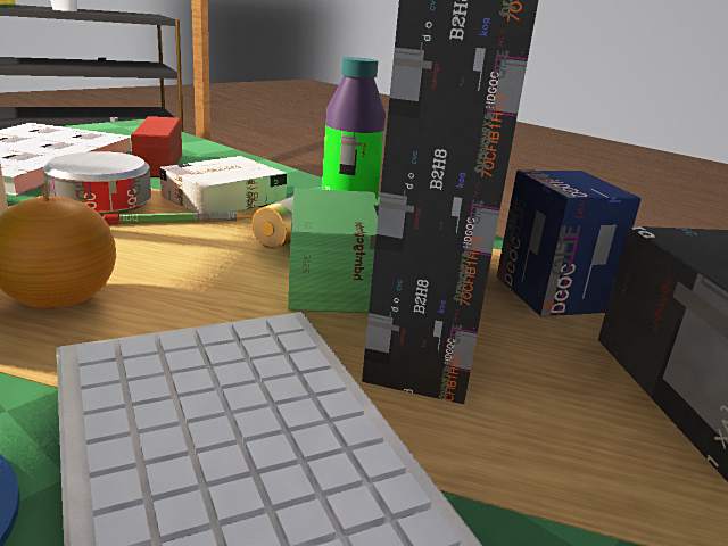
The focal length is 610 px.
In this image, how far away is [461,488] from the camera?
0.827ft

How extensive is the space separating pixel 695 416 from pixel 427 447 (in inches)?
5.17

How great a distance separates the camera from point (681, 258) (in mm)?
304

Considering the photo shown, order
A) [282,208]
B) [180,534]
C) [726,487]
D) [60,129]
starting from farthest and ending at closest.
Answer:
[60,129] → [282,208] → [726,487] → [180,534]

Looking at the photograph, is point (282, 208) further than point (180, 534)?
Yes

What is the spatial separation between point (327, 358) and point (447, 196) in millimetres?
104

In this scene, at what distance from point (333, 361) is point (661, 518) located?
0.159 metres

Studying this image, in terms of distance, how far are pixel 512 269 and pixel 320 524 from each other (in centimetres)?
27.2

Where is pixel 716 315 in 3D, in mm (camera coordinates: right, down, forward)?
(161, 20, 278)

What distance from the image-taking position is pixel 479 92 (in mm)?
247

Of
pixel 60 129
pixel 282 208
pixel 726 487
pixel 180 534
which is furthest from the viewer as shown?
pixel 60 129

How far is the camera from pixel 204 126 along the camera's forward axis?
2.564 metres

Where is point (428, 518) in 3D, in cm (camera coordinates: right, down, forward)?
(2.3, 8.6, 21.4)

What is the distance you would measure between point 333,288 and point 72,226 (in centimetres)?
15.3

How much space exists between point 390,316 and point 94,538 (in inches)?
6.12

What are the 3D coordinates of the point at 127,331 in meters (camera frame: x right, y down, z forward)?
(-0.133, 0.033, 0.343)

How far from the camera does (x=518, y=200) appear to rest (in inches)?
16.66

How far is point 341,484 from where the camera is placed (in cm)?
22.5

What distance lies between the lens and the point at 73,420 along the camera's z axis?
0.819ft

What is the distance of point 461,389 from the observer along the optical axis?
11.89 inches

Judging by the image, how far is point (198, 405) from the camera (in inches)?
10.25

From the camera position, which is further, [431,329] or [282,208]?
[282,208]
